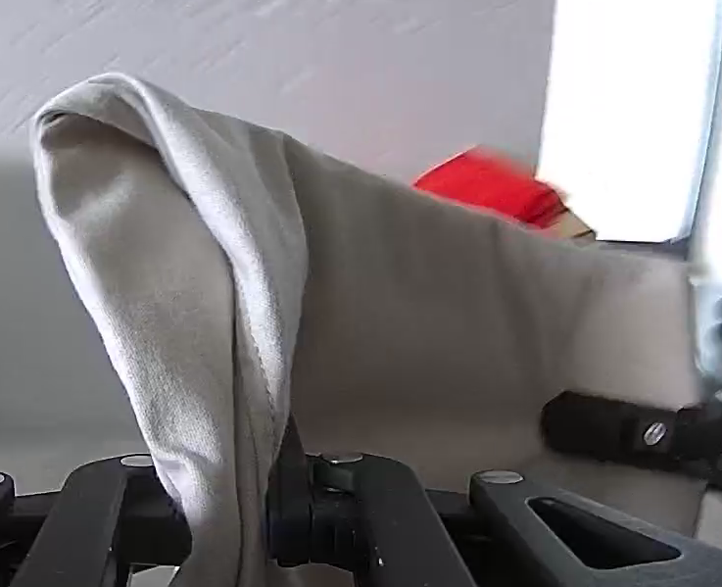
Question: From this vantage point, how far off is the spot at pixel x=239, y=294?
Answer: 115 millimetres

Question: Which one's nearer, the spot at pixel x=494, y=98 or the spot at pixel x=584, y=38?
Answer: The spot at pixel x=494, y=98

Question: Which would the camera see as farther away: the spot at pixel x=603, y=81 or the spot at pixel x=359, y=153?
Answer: The spot at pixel x=603, y=81

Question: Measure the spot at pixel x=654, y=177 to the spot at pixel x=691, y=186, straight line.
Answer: 90 millimetres

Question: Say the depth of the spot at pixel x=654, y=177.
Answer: 1248 millimetres

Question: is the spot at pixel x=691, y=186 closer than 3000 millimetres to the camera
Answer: Yes

